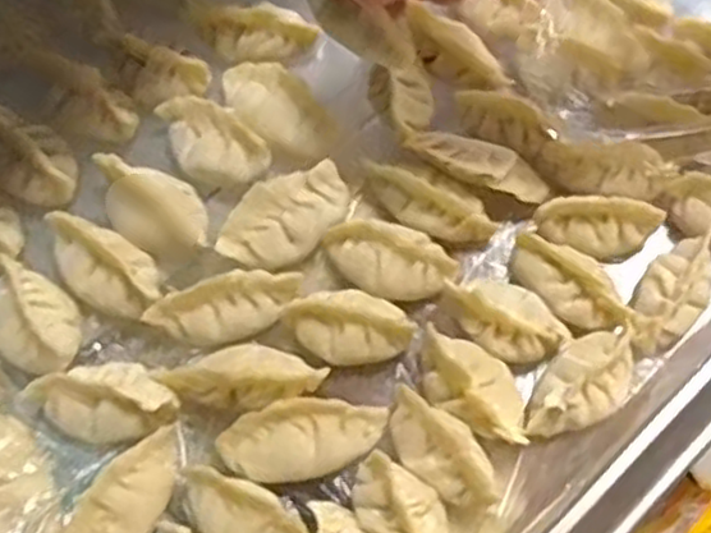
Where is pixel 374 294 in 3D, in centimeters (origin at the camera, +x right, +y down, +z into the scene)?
(0.8, 1.2, 38.1)

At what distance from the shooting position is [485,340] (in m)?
0.363

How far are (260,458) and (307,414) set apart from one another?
2.5 cm

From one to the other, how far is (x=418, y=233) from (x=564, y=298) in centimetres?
7.0

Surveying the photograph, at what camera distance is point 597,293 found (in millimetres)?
359

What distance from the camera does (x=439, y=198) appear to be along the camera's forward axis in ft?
1.235

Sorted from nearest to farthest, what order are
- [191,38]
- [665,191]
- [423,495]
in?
[423,495] < [665,191] < [191,38]

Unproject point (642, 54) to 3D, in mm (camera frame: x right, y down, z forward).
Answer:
(134, -100, 395)

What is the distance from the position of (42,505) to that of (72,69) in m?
0.182

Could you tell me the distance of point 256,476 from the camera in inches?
14.06

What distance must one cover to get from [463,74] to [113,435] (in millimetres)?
218

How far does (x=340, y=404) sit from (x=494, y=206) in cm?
11.4

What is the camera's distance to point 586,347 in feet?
1.172

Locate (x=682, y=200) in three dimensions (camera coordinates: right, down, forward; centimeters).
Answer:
(14.6, -3.0, 37.7)

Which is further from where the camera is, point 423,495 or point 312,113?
point 312,113

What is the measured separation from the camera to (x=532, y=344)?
35.7cm

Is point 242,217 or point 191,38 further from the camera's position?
point 191,38

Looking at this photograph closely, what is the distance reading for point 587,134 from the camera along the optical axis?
0.371 meters

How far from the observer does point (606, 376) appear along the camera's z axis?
34.9 centimetres

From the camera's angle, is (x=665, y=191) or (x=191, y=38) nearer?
(x=665, y=191)

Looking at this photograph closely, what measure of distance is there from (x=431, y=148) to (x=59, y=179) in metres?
0.159

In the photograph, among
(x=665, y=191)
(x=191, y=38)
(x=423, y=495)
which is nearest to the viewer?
(x=423, y=495)

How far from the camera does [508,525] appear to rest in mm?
349
